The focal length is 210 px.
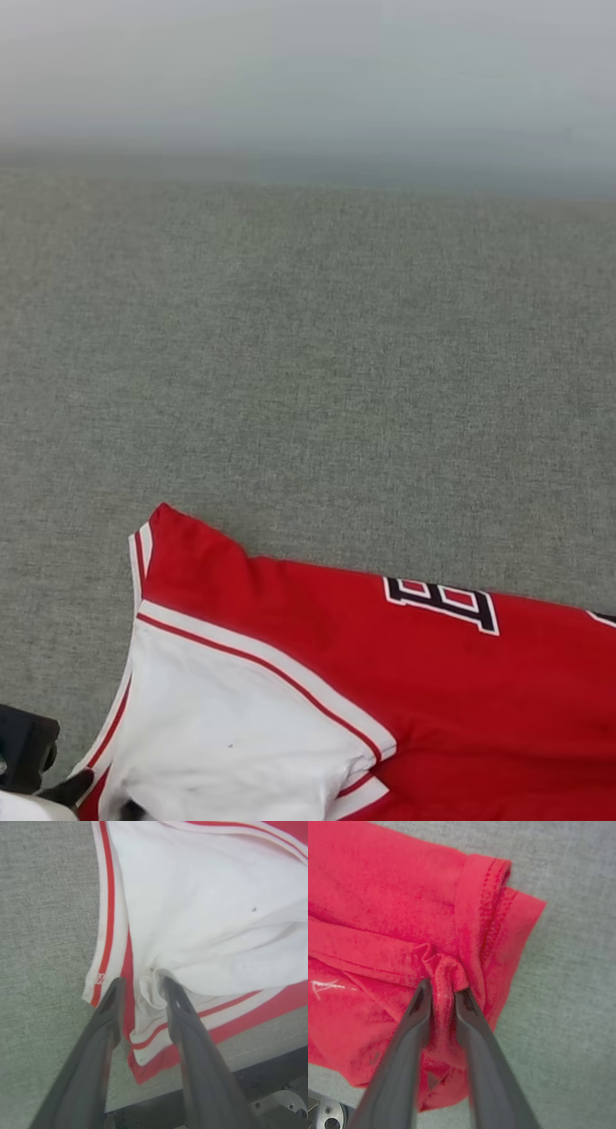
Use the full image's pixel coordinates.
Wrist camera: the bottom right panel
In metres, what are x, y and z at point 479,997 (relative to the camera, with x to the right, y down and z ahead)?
(0.008, 0.010, 0.098)

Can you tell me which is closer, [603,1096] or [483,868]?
[483,868]

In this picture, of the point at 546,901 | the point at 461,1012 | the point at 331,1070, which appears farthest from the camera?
the point at 331,1070

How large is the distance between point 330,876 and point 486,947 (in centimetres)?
8.8

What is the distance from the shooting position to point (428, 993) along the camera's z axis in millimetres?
88

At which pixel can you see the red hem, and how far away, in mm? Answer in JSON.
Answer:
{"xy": [493, 907], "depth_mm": 90}

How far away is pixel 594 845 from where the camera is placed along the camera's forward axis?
0.318 ft

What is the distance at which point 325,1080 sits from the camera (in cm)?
12.7

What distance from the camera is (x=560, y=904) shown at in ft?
0.325

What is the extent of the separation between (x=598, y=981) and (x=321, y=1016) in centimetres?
13.9

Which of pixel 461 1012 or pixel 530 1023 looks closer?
pixel 461 1012

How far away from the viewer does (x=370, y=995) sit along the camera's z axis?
10.0 cm

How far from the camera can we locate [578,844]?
0.318ft

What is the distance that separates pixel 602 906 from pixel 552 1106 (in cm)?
10.1

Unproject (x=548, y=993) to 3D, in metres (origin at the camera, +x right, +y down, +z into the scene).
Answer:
(0.041, 0.009, 0.104)

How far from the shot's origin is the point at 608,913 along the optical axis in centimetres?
9.9

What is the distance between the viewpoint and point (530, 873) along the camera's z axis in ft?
0.322

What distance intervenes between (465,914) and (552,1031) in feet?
0.229
